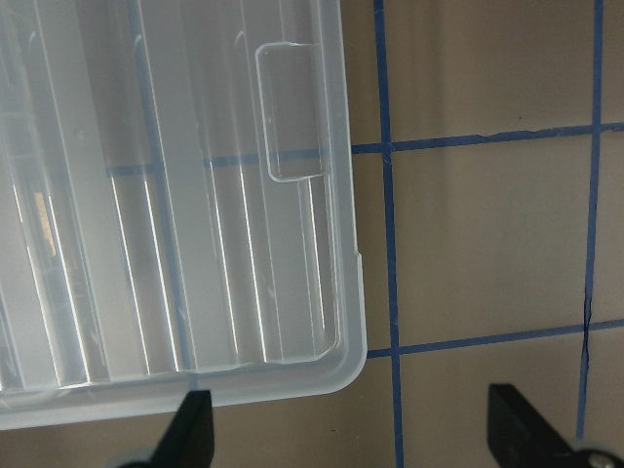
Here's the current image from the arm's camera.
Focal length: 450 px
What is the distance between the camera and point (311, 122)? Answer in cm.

Around 44.2 centimetres.

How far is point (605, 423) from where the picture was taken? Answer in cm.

Around 59.0 centimetres.

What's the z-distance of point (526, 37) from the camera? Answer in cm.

Around 47.4 centimetres.

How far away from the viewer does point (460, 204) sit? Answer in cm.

Around 50.6 centimetres.

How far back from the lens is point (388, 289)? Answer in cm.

Around 52.1 centimetres.

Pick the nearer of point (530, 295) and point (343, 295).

Point (343, 295).

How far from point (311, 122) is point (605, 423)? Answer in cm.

Around 54.8 centimetres.

